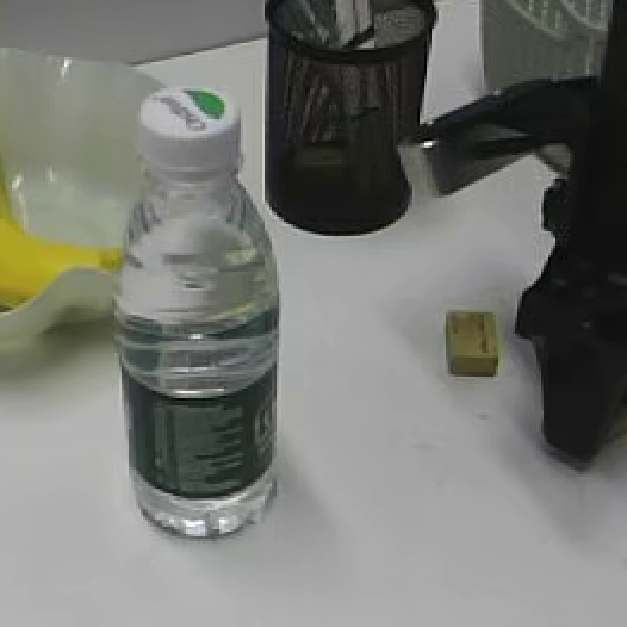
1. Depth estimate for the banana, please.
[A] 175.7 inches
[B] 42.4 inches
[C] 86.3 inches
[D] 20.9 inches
[D]
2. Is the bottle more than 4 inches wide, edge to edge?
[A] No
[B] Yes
[A]
